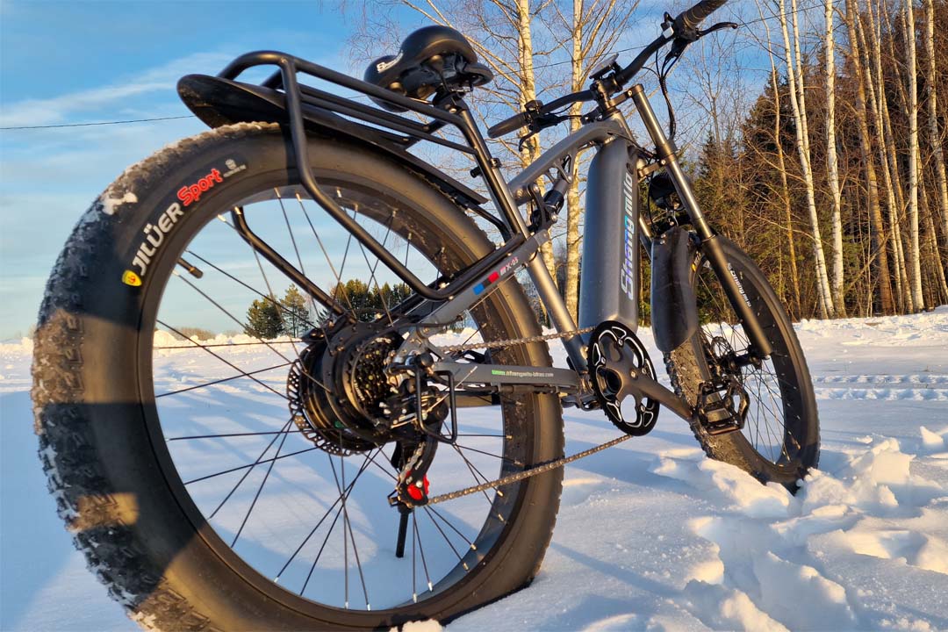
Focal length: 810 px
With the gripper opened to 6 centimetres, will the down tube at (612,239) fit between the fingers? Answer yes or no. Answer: no
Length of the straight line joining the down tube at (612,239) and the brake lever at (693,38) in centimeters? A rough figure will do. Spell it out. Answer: forty-four centimetres
